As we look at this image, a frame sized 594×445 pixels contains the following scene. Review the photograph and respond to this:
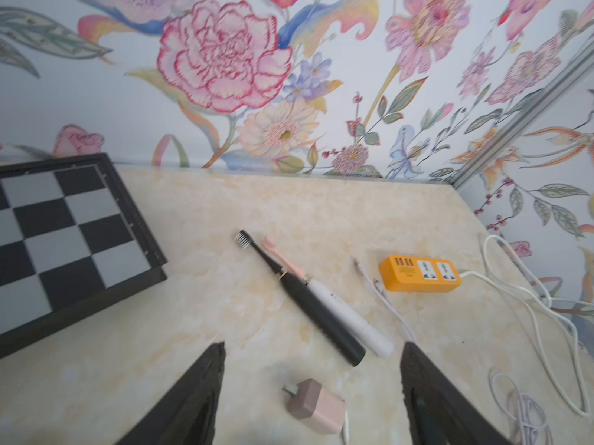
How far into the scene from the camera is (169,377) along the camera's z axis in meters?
0.243

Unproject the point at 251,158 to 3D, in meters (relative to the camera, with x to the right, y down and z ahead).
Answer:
(-0.079, -0.108, 0.452)

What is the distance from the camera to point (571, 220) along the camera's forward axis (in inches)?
22.58

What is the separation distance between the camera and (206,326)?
0.278 m

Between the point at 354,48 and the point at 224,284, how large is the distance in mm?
355

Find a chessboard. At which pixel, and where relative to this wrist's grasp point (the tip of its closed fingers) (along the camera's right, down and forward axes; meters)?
[39, 238], offset (-0.233, -0.036, 0.141)

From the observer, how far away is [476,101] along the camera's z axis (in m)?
0.536

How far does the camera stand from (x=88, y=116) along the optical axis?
0.315 meters

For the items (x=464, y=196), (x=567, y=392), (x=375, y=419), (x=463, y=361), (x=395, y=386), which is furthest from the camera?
(x=464, y=196)

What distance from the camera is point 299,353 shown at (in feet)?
0.974

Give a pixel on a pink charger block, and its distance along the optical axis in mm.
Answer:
[316,405], 235 mm

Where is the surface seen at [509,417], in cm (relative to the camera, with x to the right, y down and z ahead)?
(31.2, 26.7, 34.8)

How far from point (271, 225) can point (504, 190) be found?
72.4 centimetres

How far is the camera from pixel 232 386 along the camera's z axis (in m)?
0.256

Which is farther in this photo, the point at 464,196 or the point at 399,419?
the point at 464,196

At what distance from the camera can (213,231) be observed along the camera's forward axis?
0.347 metres

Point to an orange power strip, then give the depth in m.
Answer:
[419, 273], 0.410 m

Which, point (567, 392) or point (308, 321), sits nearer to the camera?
point (308, 321)

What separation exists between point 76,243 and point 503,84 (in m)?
0.788

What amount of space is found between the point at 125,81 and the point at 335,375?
1.321 feet
